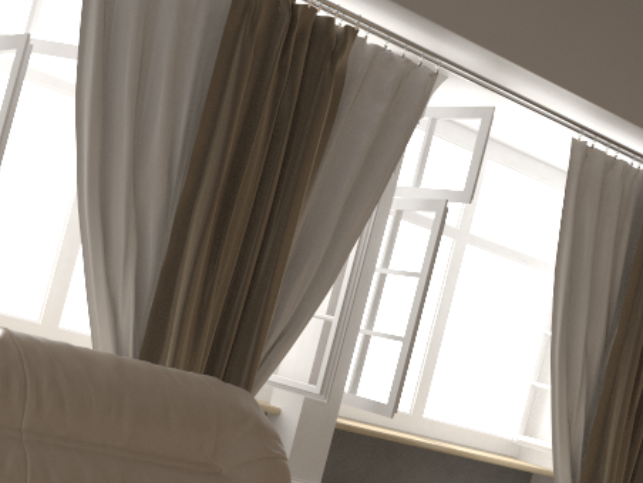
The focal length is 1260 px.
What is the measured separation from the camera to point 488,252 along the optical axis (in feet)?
21.2

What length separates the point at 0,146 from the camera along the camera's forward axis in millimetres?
3903

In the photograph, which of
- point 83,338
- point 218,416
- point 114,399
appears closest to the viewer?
point 114,399

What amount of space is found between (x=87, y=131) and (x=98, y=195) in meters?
0.21

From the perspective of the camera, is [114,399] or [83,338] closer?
[114,399]

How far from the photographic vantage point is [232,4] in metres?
4.18

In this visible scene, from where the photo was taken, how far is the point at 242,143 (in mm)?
4249

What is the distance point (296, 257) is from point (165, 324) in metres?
0.67

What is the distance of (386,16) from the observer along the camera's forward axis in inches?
184

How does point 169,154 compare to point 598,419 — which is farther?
point 598,419

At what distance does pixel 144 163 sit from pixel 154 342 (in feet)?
1.93

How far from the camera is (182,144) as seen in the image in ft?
13.7

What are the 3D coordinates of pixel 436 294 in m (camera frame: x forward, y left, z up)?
(6.24, -0.55, -0.26)

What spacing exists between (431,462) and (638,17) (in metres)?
2.25

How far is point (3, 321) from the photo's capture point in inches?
186

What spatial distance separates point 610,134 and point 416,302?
1.22 metres

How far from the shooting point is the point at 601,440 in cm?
565

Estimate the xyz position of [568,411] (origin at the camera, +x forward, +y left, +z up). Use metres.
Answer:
(5.63, -1.06, -0.74)

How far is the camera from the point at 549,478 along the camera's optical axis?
6531 millimetres

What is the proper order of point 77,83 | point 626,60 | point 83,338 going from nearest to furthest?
point 77,83 < point 83,338 < point 626,60

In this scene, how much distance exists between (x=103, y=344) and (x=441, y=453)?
2.56 m

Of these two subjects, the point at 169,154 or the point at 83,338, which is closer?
the point at 169,154

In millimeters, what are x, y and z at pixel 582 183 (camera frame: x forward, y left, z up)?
(5550, -1103, 246)
